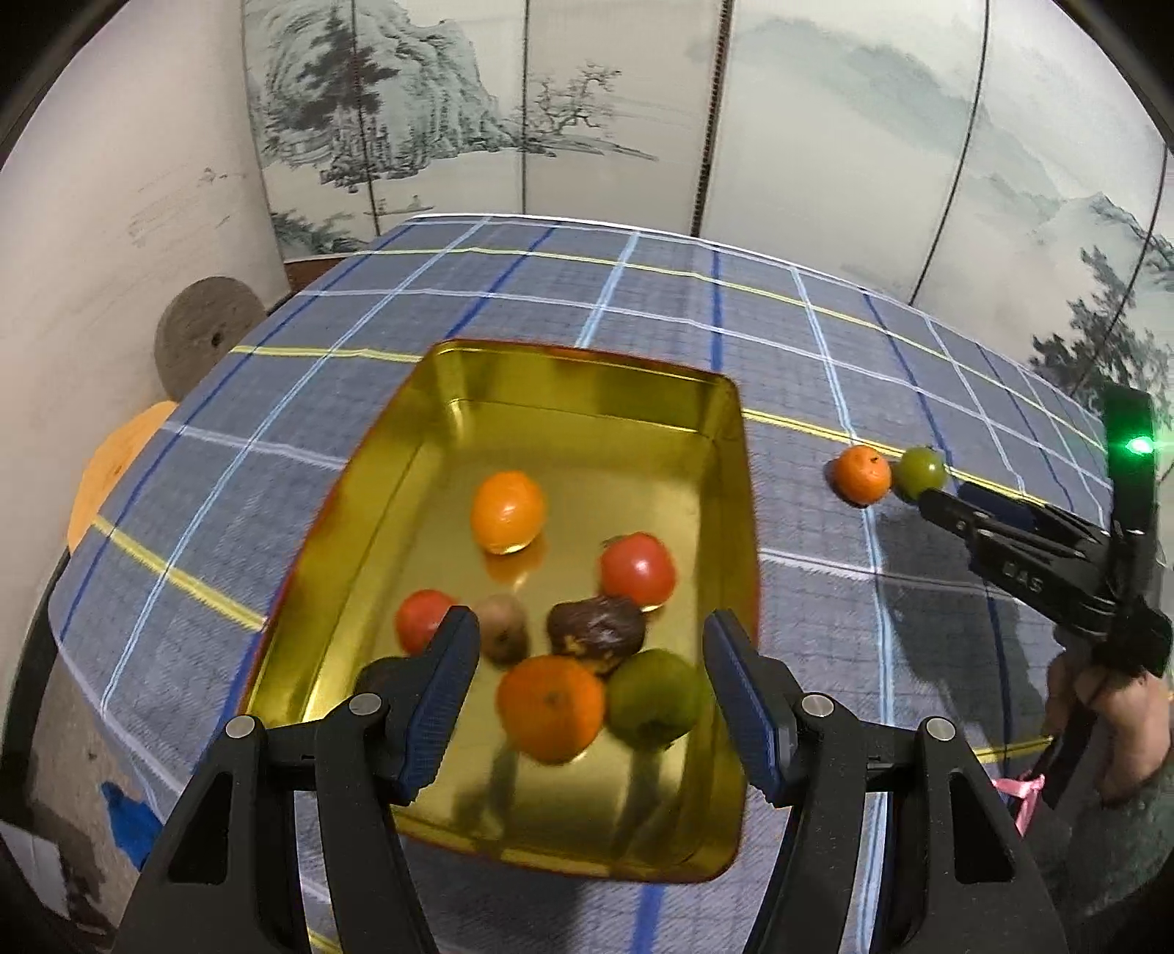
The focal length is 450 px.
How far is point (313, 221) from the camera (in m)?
1.101
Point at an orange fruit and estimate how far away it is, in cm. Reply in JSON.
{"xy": [552, 704], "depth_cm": 14.3}
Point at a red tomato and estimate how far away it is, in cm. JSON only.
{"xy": [637, 568], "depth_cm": 18.3}
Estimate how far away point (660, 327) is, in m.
0.354
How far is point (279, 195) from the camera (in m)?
1.018
